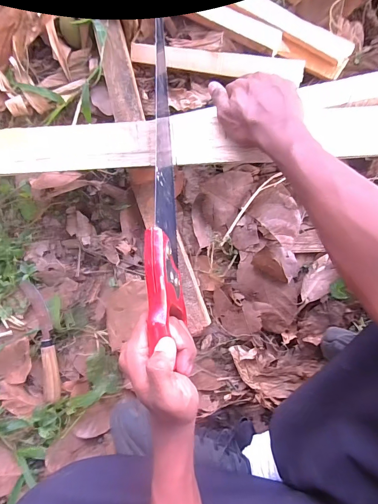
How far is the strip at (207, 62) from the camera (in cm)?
45.5
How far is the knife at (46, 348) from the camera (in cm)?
50.0
